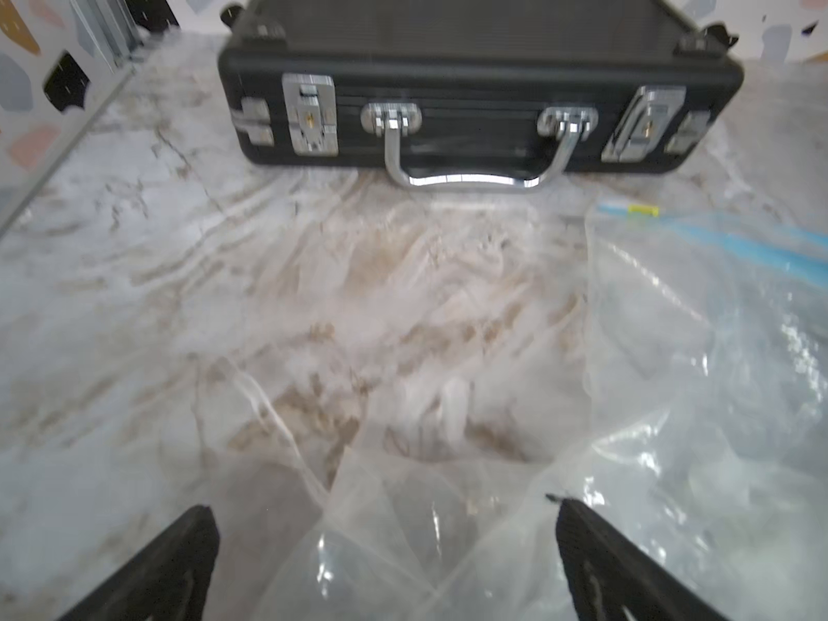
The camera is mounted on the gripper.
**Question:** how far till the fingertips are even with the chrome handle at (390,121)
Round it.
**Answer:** Approx. 17 cm.

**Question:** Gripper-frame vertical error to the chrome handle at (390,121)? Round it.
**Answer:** Up by 9 cm.

